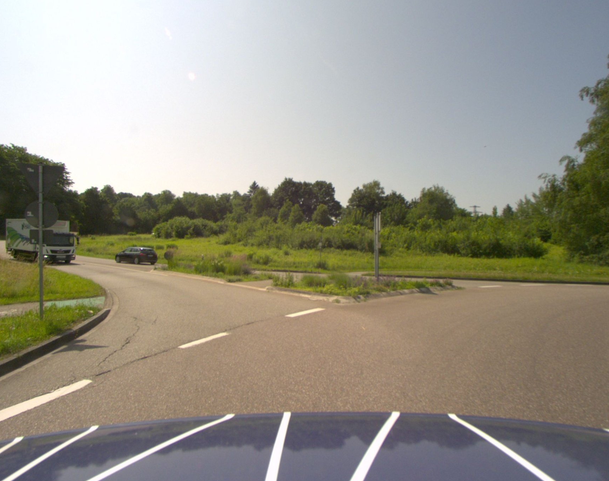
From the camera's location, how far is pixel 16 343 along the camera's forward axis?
5.05 meters

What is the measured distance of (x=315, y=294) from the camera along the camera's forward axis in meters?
10.8

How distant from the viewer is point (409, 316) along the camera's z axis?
802cm

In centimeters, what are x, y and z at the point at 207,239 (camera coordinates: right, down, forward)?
(-1644, -5, 5295)

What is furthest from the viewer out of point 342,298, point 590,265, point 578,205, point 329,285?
point 578,205

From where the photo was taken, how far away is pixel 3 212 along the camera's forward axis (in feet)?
225

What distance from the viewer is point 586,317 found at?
7.87 metres

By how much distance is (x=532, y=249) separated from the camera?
1220 inches

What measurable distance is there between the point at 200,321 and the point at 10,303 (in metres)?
6.86

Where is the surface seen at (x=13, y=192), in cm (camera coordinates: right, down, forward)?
(-6521, -1065, 6848)

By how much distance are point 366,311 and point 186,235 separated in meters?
55.9

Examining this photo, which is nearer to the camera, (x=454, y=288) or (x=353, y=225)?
(x=454, y=288)

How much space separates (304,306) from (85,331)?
5.52m

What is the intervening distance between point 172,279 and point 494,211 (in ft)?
144

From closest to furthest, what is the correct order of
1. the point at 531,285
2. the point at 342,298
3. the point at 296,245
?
the point at 342,298 → the point at 531,285 → the point at 296,245

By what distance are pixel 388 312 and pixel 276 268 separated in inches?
657

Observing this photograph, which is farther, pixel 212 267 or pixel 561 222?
pixel 561 222

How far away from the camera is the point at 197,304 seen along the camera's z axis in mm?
9977

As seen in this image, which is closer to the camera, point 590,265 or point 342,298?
point 342,298

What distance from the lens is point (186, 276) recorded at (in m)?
17.0

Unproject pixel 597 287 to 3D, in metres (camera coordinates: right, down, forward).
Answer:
(13.25, 2.19, 15.34)

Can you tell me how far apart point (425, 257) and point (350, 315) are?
26.5m

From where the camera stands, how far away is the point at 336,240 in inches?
1416
